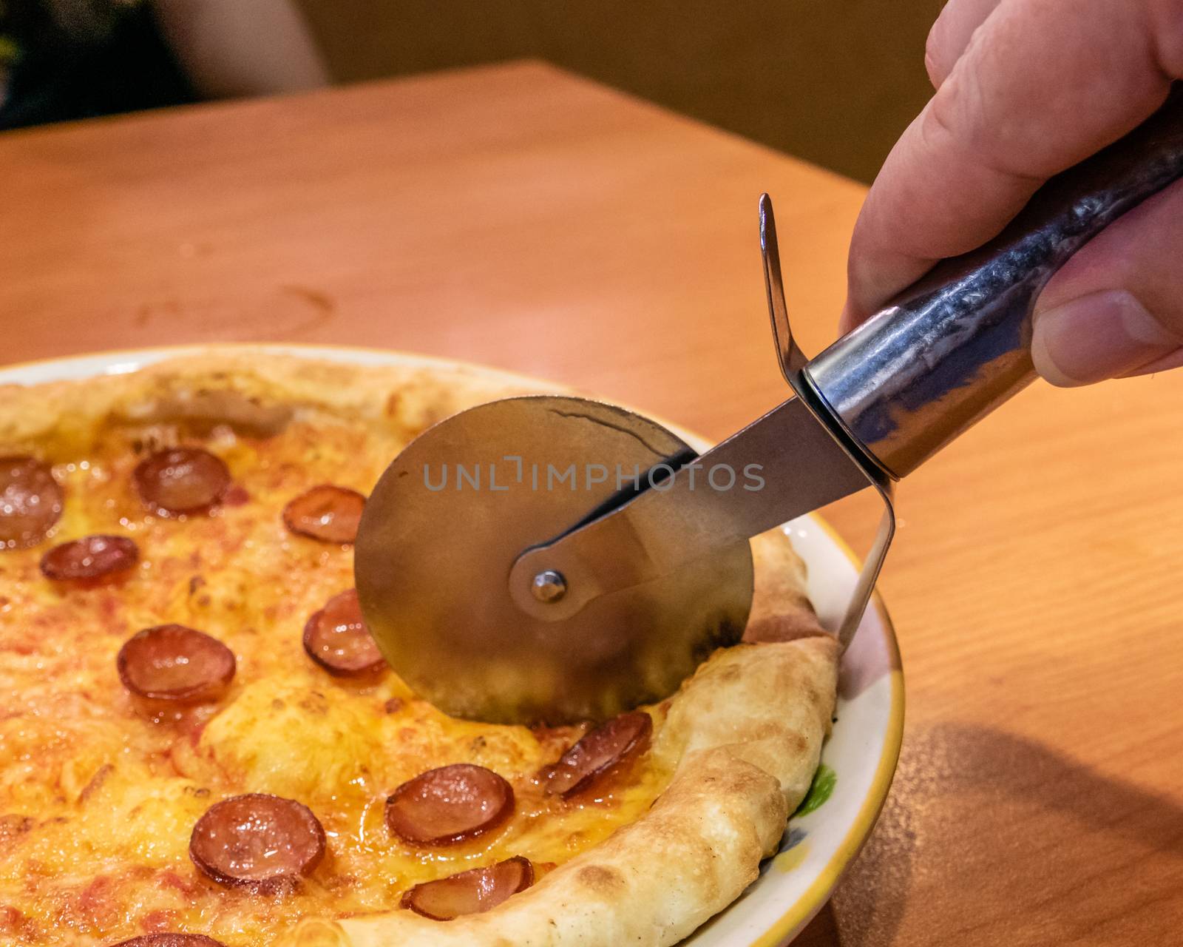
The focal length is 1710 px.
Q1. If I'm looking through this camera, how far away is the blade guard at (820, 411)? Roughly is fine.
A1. 10 in

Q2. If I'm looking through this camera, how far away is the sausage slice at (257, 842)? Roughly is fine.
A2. 11 in

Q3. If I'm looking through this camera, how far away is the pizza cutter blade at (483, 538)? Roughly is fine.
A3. 12 in

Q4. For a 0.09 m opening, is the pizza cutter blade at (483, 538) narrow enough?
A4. Yes

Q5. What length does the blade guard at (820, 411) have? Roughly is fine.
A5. 3 in

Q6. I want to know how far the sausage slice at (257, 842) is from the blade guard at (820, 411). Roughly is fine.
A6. 5 in

